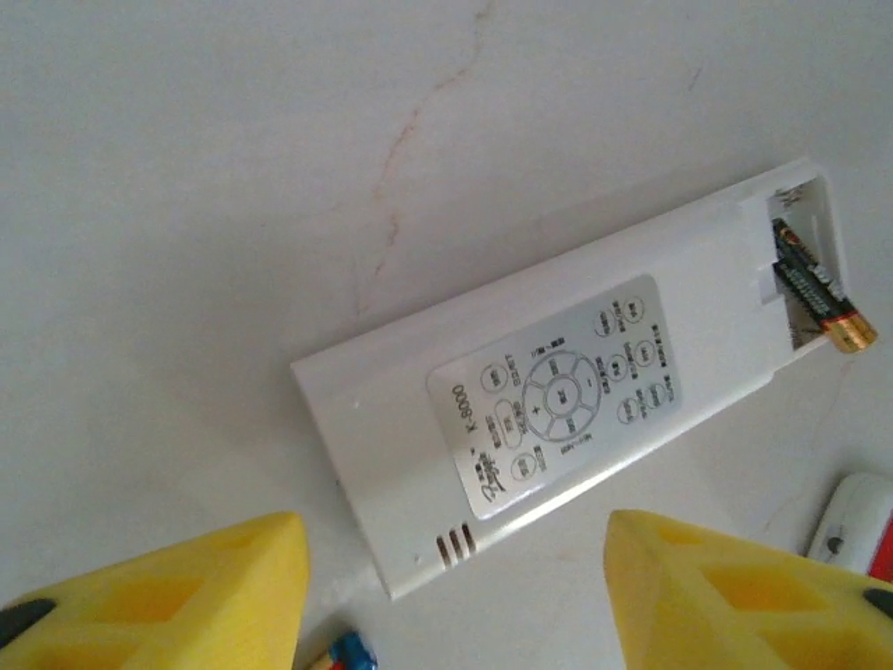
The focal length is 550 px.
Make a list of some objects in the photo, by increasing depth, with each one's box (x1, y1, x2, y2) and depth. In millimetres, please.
1. white remote control: [293, 161, 846, 597]; 112 mm
2. black and gold battery: [773, 219, 878, 353]; 151 mm

